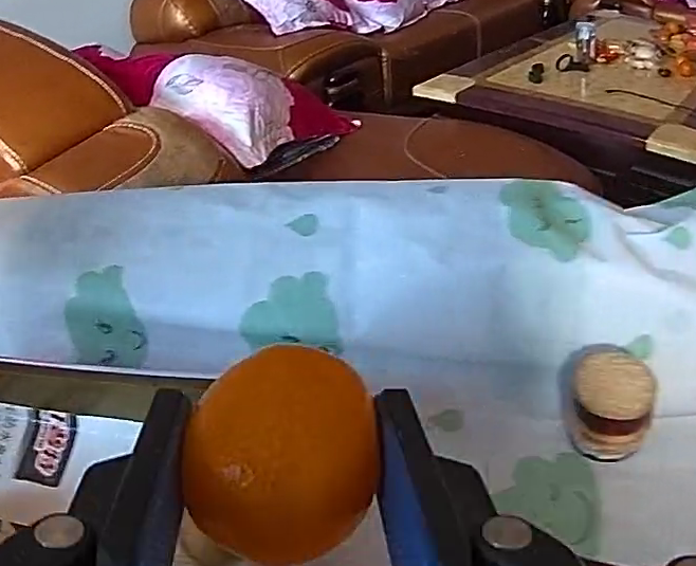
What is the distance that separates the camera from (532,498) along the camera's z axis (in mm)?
228

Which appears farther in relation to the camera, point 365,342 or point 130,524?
point 365,342

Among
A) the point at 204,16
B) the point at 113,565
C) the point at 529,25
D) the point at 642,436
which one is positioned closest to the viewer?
the point at 113,565

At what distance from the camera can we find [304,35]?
2.104 metres

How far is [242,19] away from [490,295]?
2.342 metres

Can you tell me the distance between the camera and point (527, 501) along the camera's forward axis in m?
0.227

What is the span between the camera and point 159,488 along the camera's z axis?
9.1cm

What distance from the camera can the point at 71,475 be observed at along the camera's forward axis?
24.2 cm

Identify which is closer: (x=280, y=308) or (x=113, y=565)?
(x=113, y=565)

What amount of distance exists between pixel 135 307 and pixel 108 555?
0.742 feet

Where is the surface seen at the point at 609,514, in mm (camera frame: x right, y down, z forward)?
(98, 86, 217)

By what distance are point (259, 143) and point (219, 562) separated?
3.733 ft

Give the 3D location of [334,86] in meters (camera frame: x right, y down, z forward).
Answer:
(-0.037, -0.646, 2.078)

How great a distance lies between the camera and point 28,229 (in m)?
0.313

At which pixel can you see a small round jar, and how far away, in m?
(614,402), 0.227 m

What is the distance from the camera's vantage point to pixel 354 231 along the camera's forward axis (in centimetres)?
28.9

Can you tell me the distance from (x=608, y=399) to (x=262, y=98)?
3.971ft

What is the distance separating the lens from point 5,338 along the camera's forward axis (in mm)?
305
